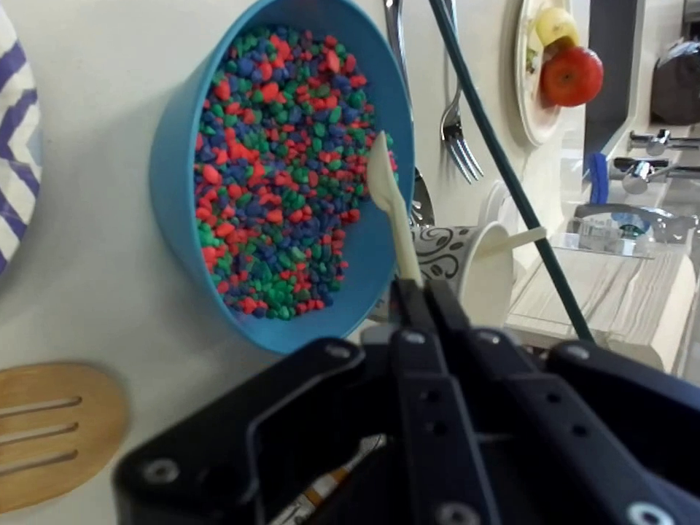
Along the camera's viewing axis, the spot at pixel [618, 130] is 1.258 metres out.
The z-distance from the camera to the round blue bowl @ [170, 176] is 0.213 metres.
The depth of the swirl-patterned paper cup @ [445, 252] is 0.315 metres.
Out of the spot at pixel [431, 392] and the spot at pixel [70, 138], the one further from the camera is the spot at pixel [70, 138].
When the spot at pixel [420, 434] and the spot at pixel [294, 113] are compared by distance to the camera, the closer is the spot at pixel [420, 434].
